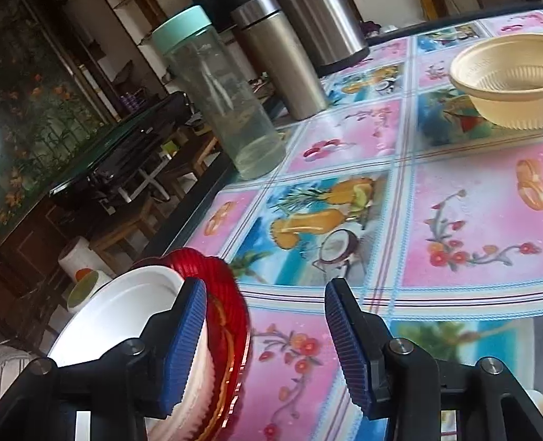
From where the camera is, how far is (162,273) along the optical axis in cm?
19.0

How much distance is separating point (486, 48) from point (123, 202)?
6.578ft

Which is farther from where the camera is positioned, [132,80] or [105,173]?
[132,80]

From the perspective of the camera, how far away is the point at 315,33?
0.52 meters

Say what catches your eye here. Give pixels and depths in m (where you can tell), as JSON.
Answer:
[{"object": "steel flask", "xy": [279, 56], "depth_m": 0.390}, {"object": "table", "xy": [489, 208], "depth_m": 0.178}, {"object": "mint lid", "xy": [181, 29], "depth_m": 0.273}, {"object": "cream bowl", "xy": [521, 87]}]

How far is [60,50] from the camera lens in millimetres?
2493

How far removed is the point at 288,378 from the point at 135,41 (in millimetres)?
3311

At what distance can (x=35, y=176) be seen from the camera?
2345 millimetres

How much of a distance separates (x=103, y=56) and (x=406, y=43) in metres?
3.63

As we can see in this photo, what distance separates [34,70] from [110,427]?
3.52 meters

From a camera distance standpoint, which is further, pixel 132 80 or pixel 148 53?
pixel 132 80

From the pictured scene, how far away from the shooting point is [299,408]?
151mm

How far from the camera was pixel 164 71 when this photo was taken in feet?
9.32

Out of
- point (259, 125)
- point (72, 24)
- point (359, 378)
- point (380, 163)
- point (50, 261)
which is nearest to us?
point (359, 378)

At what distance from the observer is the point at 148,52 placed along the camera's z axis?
8.876 ft

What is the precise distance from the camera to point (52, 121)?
97.50 inches

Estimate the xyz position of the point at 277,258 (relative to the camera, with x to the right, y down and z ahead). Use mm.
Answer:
(5, 30, 254)

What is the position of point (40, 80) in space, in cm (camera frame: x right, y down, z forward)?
(-226.1, -133.6, 233.4)
